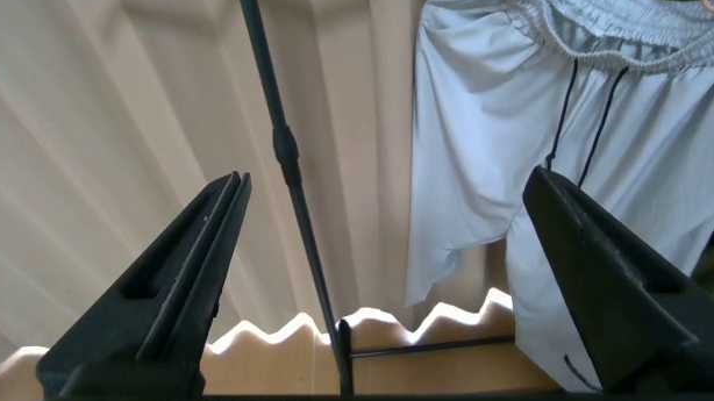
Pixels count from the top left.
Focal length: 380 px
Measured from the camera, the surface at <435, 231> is 81.5 cm away.
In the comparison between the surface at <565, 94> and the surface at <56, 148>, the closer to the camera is the surface at <565, 94>.
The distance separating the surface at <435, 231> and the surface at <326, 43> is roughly 43.3 cm.
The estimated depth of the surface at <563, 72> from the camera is 47.2 cm.
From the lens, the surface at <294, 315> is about 122.9 cm away.
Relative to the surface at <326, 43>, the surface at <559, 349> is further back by 13.7 cm.
